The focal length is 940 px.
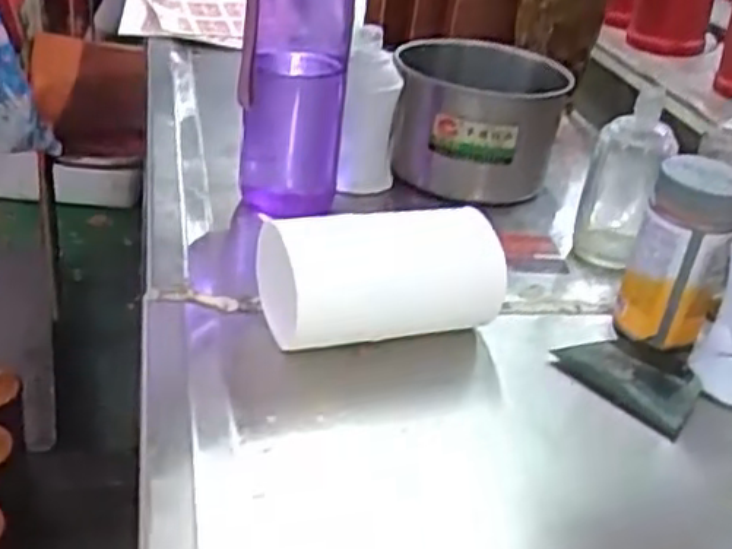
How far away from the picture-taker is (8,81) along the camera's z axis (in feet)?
4.290

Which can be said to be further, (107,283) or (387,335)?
(107,283)

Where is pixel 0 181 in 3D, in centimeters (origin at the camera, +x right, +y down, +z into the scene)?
(-84.0, -21.3, 214.0)

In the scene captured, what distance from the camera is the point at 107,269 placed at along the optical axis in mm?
1916

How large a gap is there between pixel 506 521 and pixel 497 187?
25.2 cm

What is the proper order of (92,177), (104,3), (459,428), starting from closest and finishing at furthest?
(459,428) → (92,177) → (104,3)

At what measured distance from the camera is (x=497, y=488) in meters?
0.603

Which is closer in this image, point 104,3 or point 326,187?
point 326,187

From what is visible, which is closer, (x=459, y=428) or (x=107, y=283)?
(x=459, y=428)

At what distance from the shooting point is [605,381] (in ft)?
1.742

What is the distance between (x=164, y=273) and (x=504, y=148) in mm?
277

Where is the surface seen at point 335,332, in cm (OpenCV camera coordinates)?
(-1.7, 3.2, 52.1)

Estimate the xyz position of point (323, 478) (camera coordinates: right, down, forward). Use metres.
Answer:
(-0.027, 0.130, 0.599)

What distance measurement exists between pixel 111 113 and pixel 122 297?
587 millimetres

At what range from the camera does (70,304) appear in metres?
1.876

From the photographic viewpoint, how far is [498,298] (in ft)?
1.804

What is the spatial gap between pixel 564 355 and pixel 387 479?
14.2 centimetres

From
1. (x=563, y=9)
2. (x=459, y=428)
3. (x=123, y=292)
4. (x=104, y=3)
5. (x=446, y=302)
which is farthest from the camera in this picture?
(x=104, y=3)

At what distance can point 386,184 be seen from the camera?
72.6cm

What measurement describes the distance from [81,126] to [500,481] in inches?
41.12

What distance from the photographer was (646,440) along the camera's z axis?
1.839 feet

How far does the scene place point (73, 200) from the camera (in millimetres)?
2175

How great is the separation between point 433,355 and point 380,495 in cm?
11.4
